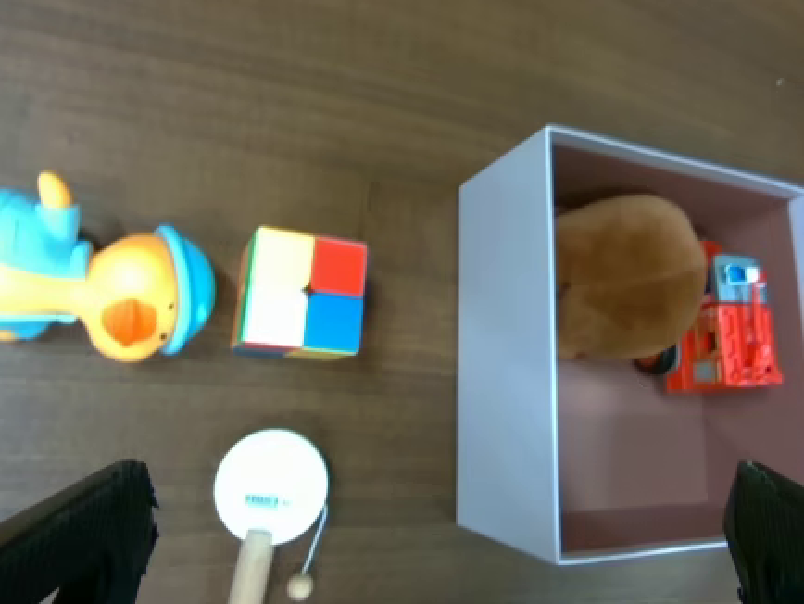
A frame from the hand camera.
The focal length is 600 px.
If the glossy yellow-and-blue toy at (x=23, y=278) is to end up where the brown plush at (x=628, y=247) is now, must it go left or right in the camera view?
Right
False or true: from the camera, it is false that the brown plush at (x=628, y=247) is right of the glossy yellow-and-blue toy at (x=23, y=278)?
False
